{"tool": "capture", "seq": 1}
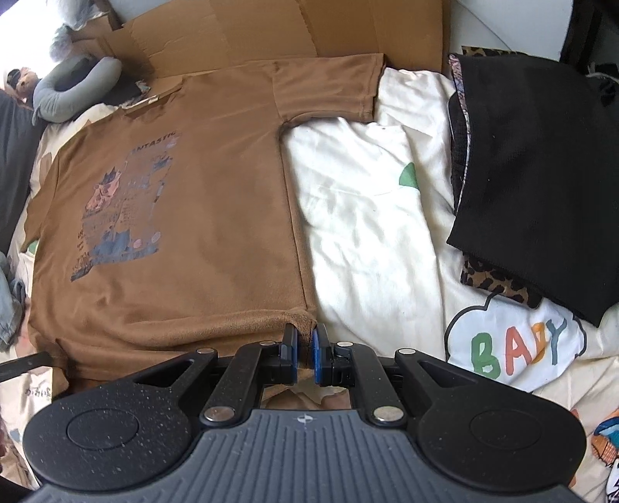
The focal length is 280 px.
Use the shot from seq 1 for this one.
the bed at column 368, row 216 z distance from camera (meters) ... 0.290
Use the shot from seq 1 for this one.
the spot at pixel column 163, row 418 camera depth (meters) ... 0.048
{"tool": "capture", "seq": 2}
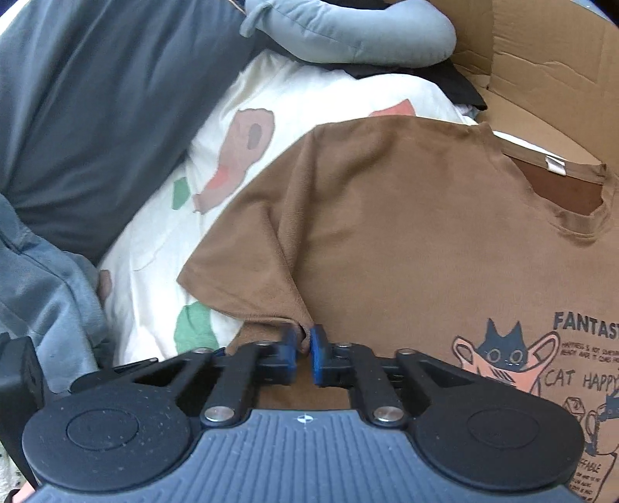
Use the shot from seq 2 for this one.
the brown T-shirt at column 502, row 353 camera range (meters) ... 0.173
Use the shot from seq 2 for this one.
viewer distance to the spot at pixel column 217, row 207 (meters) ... 0.328
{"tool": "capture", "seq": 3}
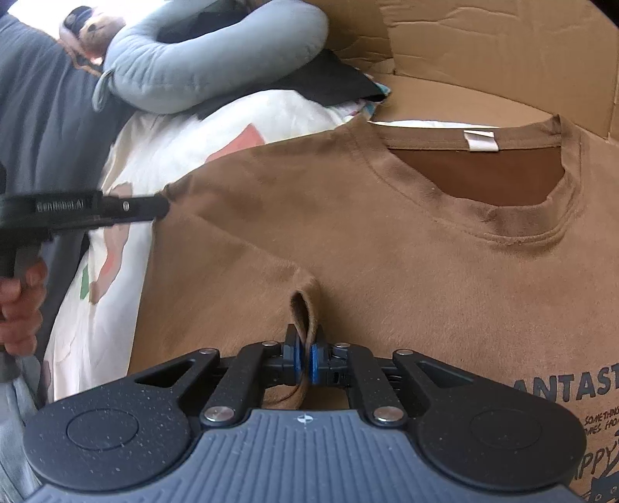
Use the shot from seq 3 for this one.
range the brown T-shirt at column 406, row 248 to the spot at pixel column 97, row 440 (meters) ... 0.167
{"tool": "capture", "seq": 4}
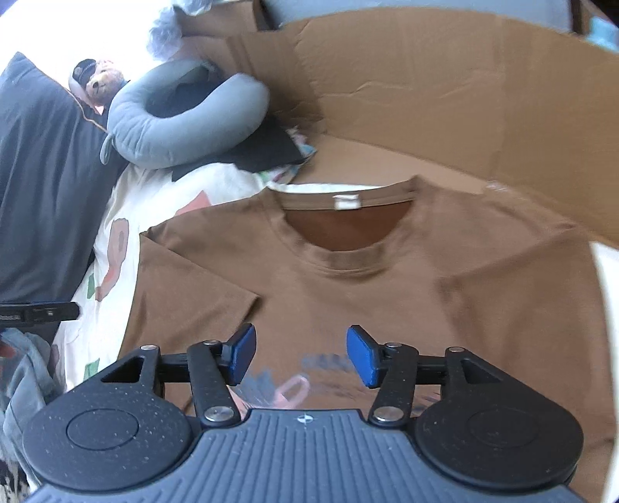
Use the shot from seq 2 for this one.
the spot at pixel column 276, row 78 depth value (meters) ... 0.337
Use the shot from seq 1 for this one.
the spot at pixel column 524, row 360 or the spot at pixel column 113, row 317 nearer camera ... spot at pixel column 524, row 360
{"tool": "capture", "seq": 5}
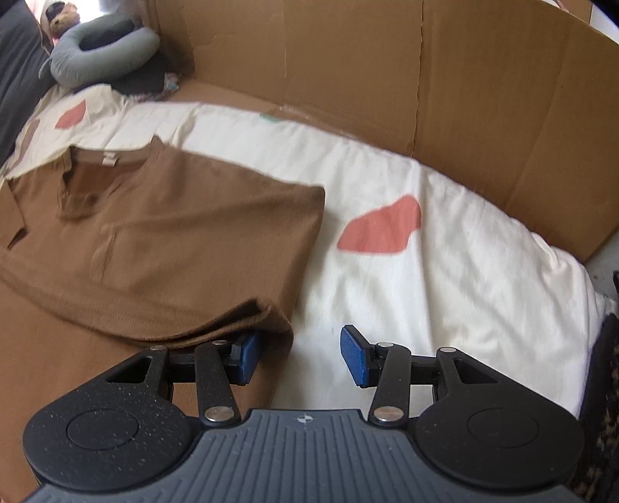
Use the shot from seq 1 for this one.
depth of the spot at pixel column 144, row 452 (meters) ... 0.037
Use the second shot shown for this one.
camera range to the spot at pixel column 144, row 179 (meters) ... 0.354
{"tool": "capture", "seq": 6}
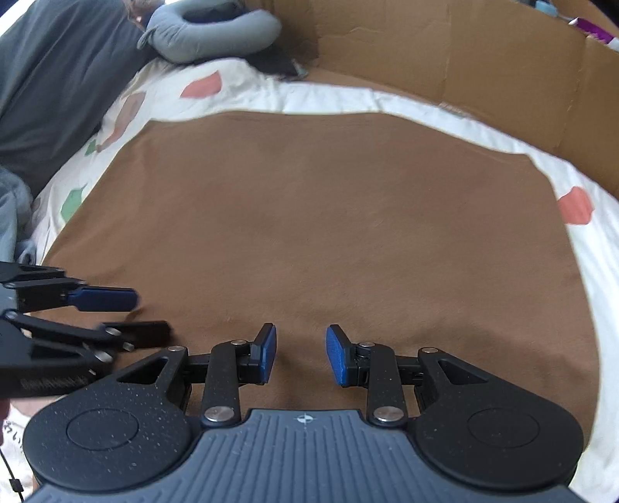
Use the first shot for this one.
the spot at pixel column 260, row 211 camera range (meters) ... 0.318
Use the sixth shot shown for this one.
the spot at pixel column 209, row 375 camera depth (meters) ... 0.074
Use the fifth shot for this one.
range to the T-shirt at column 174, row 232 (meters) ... 0.204
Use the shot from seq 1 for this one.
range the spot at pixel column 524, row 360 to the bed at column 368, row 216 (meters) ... 0.216
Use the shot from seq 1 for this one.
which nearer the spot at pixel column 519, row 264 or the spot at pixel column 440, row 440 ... spot at pixel column 440, row 440
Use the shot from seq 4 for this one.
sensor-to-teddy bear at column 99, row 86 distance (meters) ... 0.383
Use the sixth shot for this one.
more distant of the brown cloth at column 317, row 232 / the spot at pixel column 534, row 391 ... brown cloth at column 317, row 232
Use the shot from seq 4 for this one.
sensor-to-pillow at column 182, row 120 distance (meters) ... 0.358
